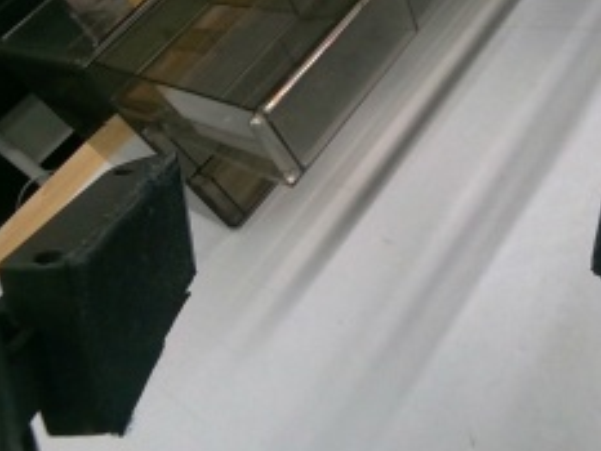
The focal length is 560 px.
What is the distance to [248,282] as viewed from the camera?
0.852ft

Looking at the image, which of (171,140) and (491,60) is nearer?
(171,140)

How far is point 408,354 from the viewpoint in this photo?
0.20 m

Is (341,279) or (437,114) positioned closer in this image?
(341,279)

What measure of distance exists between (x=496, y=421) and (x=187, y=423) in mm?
122

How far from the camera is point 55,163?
1.61 m

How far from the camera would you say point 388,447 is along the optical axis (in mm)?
180

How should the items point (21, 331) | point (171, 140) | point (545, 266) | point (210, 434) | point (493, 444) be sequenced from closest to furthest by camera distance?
point (21, 331) → point (493, 444) → point (545, 266) → point (210, 434) → point (171, 140)

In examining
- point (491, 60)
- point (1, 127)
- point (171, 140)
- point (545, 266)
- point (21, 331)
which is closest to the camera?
point (21, 331)

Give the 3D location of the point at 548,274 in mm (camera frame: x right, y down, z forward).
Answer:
(86, 17, 186)

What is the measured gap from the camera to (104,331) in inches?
3.11

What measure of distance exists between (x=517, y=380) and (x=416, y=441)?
3.8 centimetres

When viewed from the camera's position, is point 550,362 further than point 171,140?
No

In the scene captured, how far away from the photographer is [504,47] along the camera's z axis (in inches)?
10.69

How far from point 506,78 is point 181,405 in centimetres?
20.6

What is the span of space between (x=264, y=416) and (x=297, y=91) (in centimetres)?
11.9

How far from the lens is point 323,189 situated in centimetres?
27.3

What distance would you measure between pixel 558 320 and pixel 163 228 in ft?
0.44

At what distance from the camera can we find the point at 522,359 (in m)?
0.17

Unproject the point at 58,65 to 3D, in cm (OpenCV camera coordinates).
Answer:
(-10.6, -7.0, 25.8)

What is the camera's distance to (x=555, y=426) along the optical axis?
6.17 inches

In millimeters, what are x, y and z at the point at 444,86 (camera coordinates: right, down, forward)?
(73, -70, 275)

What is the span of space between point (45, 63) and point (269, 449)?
7.75 inches
